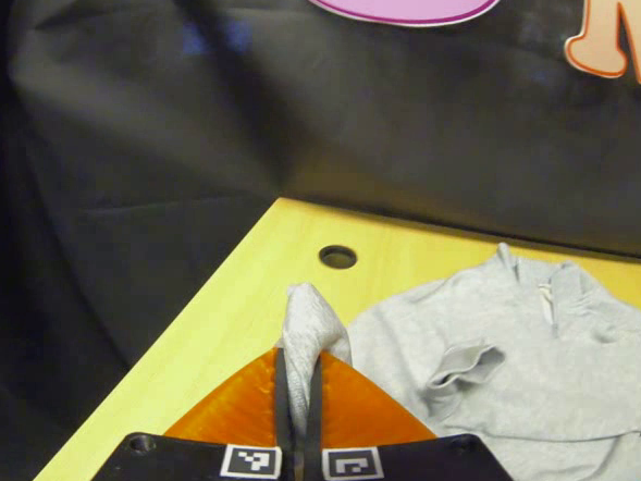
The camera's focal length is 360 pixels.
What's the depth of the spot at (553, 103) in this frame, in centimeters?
Around 36.1 cm
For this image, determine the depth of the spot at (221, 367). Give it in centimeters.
Around 30.8 cm
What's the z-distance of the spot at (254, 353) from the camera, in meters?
Around 0.328 m
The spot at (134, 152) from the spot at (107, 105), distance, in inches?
Around 3.8 in
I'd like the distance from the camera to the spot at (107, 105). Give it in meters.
Around 0.406 m
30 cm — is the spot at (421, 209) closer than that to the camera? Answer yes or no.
No
